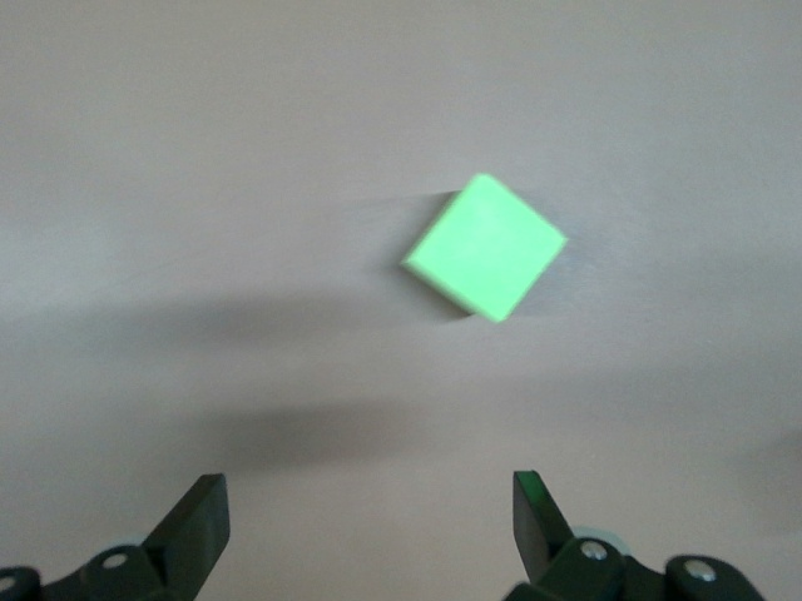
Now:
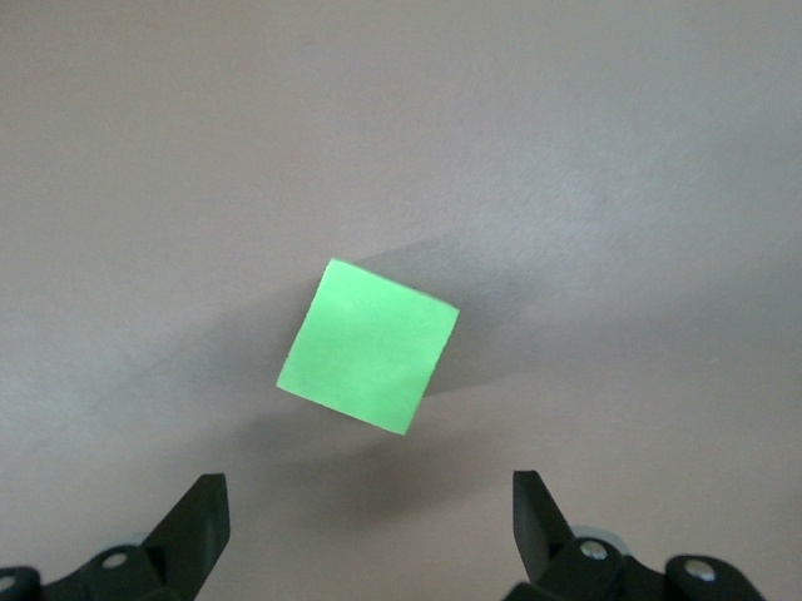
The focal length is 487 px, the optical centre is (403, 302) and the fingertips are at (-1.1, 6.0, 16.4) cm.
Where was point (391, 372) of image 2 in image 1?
[506, 271]
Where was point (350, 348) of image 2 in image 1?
[479, 244]
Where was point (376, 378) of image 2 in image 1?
[493, 273]
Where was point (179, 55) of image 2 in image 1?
out of view
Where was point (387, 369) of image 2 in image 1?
[503, 268]
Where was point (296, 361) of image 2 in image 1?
[436, 243]
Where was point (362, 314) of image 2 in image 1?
[495, 221]
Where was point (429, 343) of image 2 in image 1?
[538, 256]
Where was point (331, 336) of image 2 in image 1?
[467, 231]
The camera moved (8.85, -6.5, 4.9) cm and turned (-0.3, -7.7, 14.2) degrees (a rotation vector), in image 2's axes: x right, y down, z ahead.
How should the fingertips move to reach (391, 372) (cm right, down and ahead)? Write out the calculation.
Same point in image 1: (506, 271)
Lens distortion: small
Without the rotation = (506, 271) rotated by (0.3, 7.7, -14.2) degrees = (564, 234)
Shift in x = 564 − 391 = 173 px
Pixels from centre = 564 − 403 = 161 px
Depth = (focal length × move right − pixels from centre × move ahead) / shift = (487 × 8.85 − 161 × 4.9) / 173 = (4309.95 − 788.9) / 173 = 3521.05 / 173 = 20.4 cm
Right of the camera = (x − centre x) × depth / focal length = (391 − 403) × 20.4 / 487 = -0.5 cm
Down from the camera = (y − centre y) × depth / focal length = (372 − 302) × 20.4 / 487 = 2.9 cm
Offset = (right, down, depth) − fingertips = (-0.5, 2.9, 20.4) − (-1.1, 6.0, 16.4) = (0.6, -3.1, 4.0) cm
Would closing now pinch that exact spot? no
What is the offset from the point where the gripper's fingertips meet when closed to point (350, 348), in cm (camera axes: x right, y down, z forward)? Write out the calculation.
Same point in image 1: (479, 244)
Lens distortion: small
Without the rotation = (479, 244) rotated by (0.3, 7.7, -14.2) degrees = (530, 214)
Shift in x = 530 − 350 = 180 px
Pixels from centre = 530 − 403 = 127 px
Depth = (focal length × move right − pixels from centre × move ahead) / shift = (487 × 8.85 − 127 × 4.9) / 180 = (4309.95 − 622.3) / 180 = 3687.65 / 180 = 20.5 cm
Right of the camera = (x − centre x) × depth / focal length = (350 − 403) × 20.5 / 487 = -2.2 cm
Down from the camera = (y − centre y) × depth / focal length = (348 − 302) × 20.5 / 487 = 1.9 cm
Offset = (right, down, depth) − fingertips = (-2.2, 1.9, 20.5) − (-1.1, 6.0, 16.4) = (-1.1, -4.1, 4.1) cm
Would closing now pinch that exact spot? no
